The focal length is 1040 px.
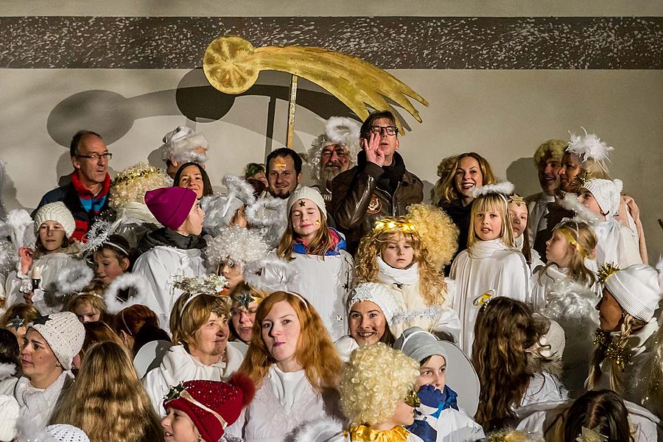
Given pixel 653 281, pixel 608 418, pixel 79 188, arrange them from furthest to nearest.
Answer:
pixel 79 188 > pixel 653 281 > pixel 608 418

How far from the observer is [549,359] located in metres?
5.54

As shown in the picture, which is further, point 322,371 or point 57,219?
point 57,219

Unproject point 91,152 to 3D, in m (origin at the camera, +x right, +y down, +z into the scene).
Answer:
(-1.82, -0.52, 7.87)

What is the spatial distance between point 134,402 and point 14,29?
6.23 metres

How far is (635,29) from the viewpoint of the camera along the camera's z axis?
31.8 feet

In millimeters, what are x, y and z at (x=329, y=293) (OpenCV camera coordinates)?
(-11, 443, 6340)

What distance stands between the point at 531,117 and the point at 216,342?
5172 millimetres

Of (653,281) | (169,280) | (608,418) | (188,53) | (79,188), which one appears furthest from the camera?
(188,53)

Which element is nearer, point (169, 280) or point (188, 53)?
point (169, 280)

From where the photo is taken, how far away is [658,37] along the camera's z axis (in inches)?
381

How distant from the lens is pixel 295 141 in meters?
9.73

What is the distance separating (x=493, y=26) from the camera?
976 centimetres

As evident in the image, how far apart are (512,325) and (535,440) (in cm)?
101

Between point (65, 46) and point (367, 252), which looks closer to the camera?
point (367, 252)

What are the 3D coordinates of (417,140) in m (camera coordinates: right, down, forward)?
(0.81, -0.76, 9.75)

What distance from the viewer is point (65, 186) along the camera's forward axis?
8102 millimetres

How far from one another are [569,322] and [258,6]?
510cm

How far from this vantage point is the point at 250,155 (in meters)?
9.80

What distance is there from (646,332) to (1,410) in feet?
10.4

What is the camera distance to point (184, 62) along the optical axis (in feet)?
32.5

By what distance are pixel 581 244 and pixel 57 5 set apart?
19.5 ft

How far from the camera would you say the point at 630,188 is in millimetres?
9602
